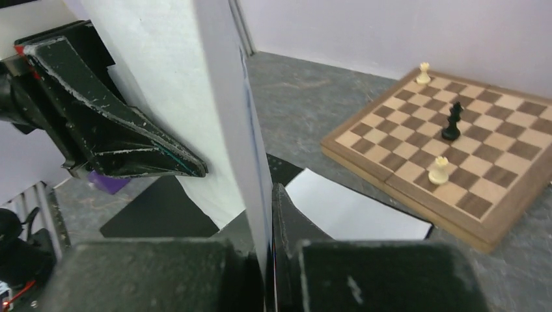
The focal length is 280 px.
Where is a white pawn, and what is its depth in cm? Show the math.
Location: (422, 79)
Opposite edges: (423, 62), (423, 84)
Apparent span = 84 − 62 = 22 px
Real span ≈ 4.0 cm
Depth = focal length × real span ÷ apparent span = 280 × 4.0 ÷ 22 = 50.9 cm
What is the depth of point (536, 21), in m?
0.412
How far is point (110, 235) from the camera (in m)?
0.512
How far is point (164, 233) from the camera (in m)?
0.482
